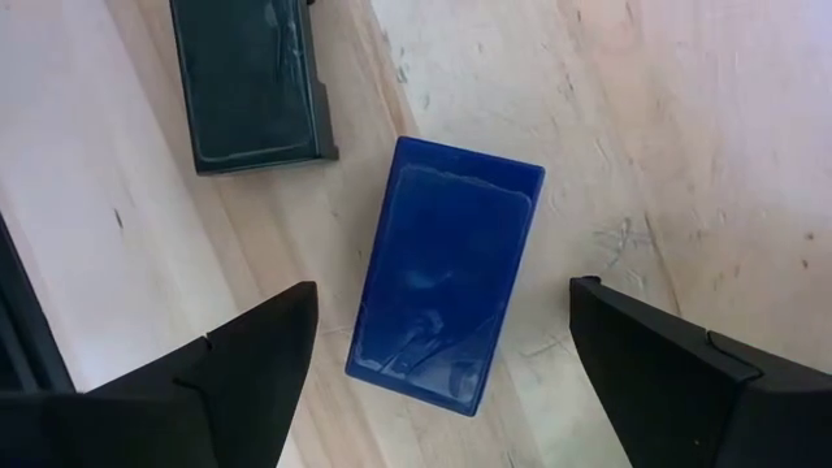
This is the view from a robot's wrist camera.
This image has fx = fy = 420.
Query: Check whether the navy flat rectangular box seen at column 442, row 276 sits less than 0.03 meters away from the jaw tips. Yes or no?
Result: Yes.
